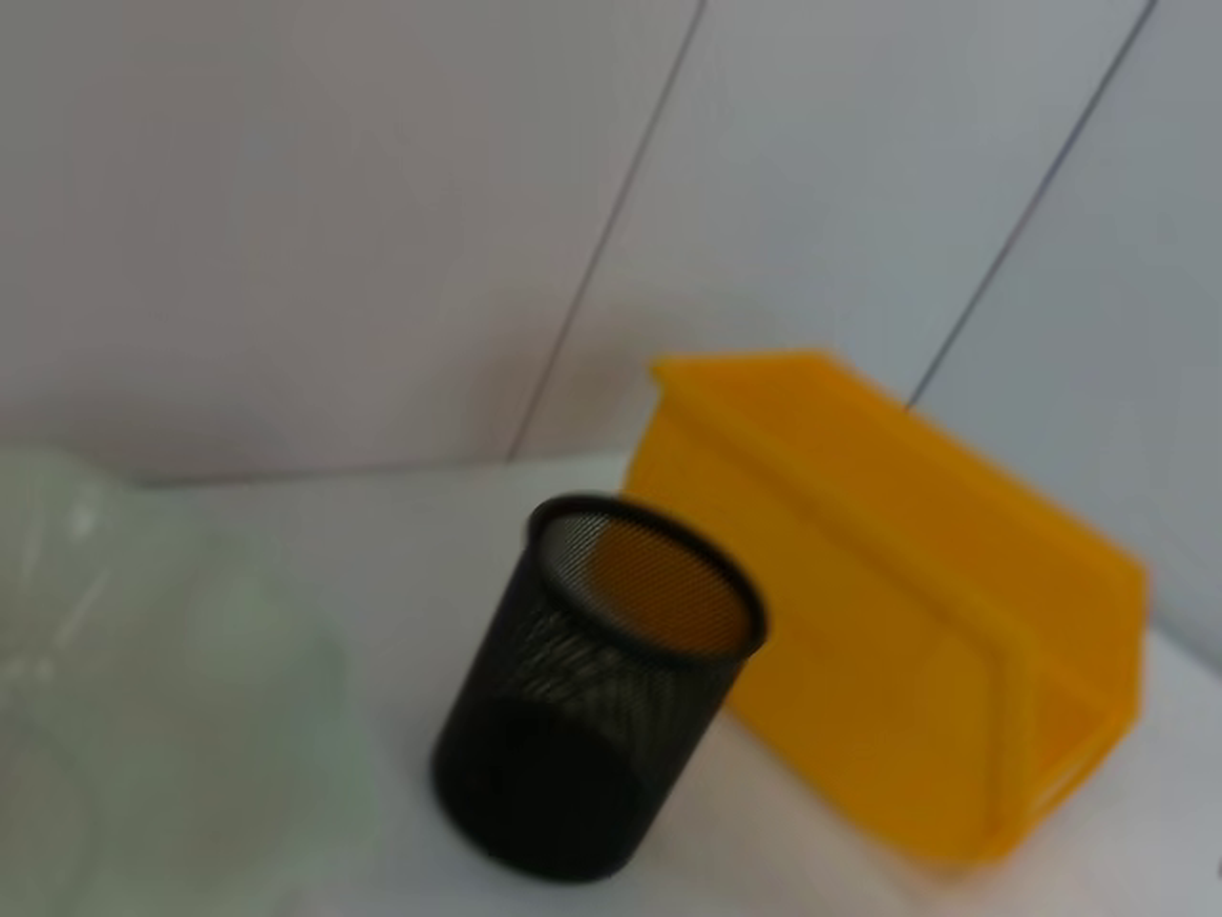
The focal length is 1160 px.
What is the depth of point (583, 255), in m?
0.56
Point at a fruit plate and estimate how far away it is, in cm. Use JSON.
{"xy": [153, 707], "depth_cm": 39.0}
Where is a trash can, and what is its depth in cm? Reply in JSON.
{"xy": [917, 612], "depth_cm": 47.4}
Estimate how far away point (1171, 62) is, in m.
0.76
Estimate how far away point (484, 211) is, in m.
0.50
